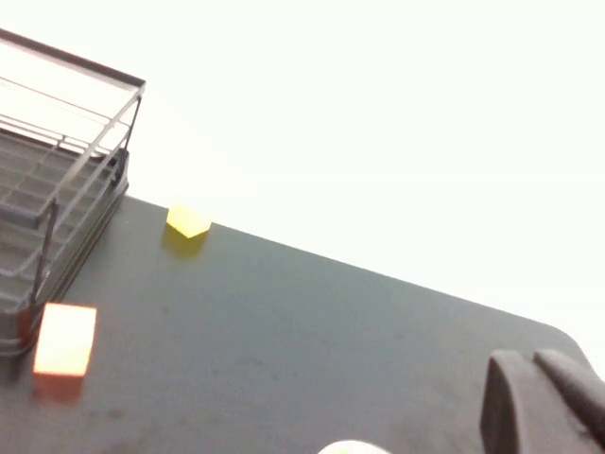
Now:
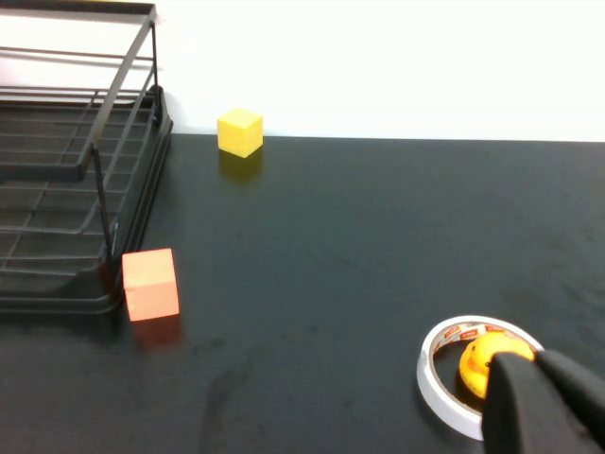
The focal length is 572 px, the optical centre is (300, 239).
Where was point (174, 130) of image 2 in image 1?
[128, 193]
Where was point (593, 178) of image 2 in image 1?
[490, 339]
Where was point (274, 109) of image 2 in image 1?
[228, 200]
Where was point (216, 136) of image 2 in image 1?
[167, 210]
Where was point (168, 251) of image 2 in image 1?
[94, 311]
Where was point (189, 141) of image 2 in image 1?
[140, 206]
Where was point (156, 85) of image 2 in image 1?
[125, 149]
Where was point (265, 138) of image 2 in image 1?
[213, 224]
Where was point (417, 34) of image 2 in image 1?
[370, 174]
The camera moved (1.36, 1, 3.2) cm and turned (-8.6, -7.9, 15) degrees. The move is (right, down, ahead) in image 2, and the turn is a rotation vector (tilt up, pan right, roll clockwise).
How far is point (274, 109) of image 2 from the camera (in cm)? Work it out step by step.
Same point in image 1: (228, 200)
Lens distortion: small
Without the rotation = (228, 200) rotated by (8.6, 7.9, -15) degrees = (287, 124)
Parallax in y = 124 - 109 = 15 px
Pixels from centre = 124 - 239 = -115 px
Depth = (focal length × move down - pixels from centre × move ahead) / parallax = (572 × 1 - (-115) × 3.2) / 15 = (572 - (-368)) / 15 = 940 / 15 = 62.7 cm
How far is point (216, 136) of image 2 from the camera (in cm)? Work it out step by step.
Same point in image 1: (167, 210)
Lens distortion: small
Without the rotation = (167, 210) rotated by (8.6, 7.9, -15) degrees = (232, 150)
Parallax in x = 232 - 216 = 16 px
Pixels from centre = 232 - 300 = -68 px
Depth = (focal length × move right - pixels from centre × move ahead) / parallax = (572 × 1.36 - (-68) × 3.2) / 16 = (777.92 - (-217.6)) / 16 = 995.52 / 16 = 62.2 cm
